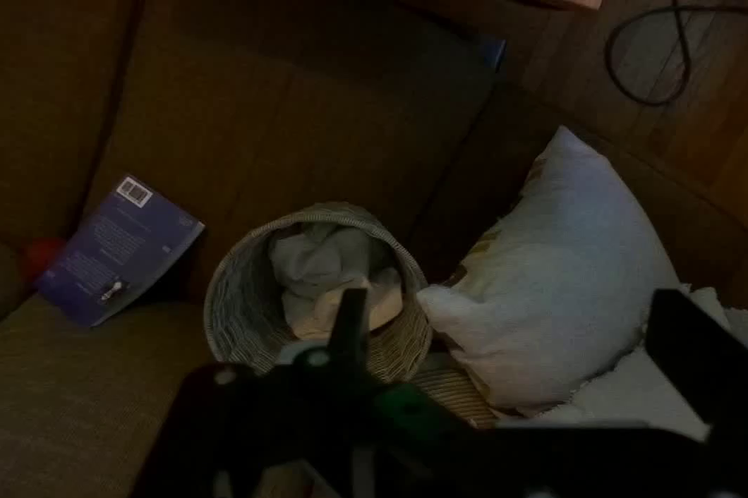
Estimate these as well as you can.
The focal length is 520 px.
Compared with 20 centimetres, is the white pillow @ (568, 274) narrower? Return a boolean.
False
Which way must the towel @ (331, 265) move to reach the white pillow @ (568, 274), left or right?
Right.
